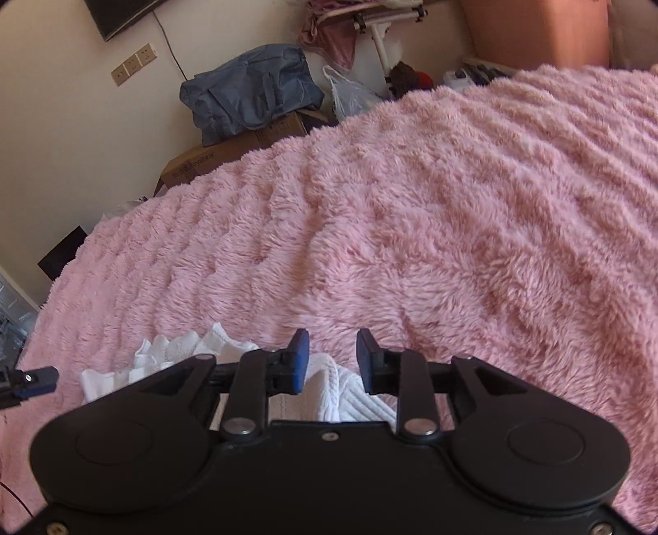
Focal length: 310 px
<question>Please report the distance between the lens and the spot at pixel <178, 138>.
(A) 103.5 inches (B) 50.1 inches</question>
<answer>B</answer>
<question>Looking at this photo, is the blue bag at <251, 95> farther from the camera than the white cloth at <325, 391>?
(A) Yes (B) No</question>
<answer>A</answer>
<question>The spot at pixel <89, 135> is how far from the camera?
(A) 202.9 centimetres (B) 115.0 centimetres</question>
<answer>B</answer>
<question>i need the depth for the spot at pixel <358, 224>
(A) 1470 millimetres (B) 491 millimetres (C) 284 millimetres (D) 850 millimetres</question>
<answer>C</answer>
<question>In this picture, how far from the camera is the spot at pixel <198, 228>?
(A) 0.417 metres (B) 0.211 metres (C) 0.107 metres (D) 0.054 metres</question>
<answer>A</answer>
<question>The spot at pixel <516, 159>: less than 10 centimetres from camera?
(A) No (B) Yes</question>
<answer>A</answer>
